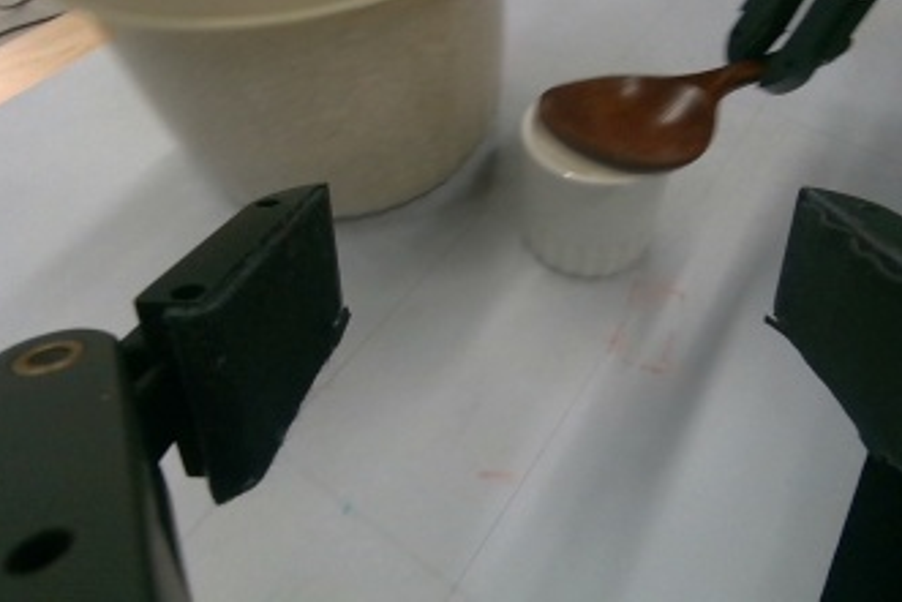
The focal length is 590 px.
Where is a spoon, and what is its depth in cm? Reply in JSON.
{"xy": [633, 121], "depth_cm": 21.6}
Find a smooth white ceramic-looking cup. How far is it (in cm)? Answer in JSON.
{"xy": [589, 202], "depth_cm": 23.3}
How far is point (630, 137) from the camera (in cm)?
21.6
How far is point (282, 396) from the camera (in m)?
0.09
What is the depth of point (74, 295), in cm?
27.8
